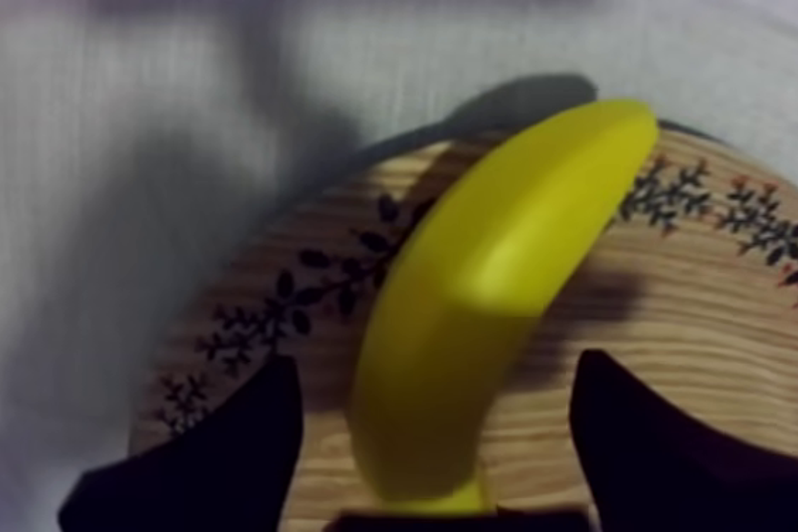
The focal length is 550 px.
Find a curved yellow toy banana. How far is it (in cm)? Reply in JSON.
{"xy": [507, 255], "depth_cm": 11.3}
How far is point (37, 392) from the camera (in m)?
0.164
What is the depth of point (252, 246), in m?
0.142
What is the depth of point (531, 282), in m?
0.116
